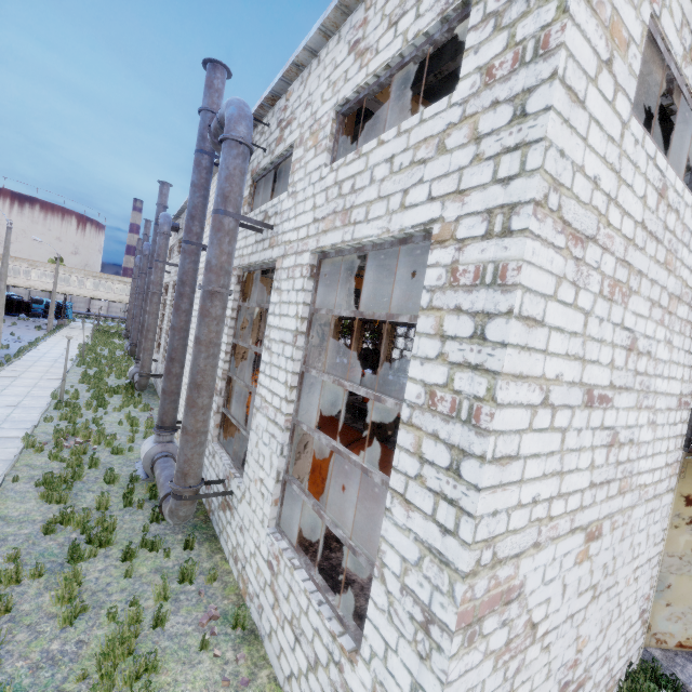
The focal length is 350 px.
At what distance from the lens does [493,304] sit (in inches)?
122

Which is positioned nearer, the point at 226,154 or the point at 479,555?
the point at 479,555

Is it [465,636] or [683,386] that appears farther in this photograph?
[683,386]

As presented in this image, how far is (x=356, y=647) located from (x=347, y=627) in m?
0.23

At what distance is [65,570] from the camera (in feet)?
22.7

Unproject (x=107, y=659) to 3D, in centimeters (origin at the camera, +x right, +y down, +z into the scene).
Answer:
(-363, 476, 526)

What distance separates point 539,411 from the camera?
3398 mm

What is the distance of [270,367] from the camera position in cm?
713

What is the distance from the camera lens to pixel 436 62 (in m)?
6.54

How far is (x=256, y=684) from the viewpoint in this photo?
17.6 feet

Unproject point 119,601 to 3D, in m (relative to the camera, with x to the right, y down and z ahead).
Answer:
(-4.20, 4.75, 6.42)

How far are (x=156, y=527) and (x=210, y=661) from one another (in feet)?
13.3

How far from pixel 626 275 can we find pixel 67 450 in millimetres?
15816

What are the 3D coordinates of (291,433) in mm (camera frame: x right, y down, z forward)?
(-1005, 1603, 6371)

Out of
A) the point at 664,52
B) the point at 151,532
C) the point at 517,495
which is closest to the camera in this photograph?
the point at 517,495

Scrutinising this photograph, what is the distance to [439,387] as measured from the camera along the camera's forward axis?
350 cm

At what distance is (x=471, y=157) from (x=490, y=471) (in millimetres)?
3046

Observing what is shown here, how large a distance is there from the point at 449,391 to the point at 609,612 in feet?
17.2

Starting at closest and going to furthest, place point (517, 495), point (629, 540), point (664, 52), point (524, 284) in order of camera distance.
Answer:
point (524, 284), point (517, 495), point (664, 52), point (629, 540)

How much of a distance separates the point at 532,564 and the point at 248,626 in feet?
17.7

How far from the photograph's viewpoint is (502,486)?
3197 mm

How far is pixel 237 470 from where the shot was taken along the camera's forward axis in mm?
8508
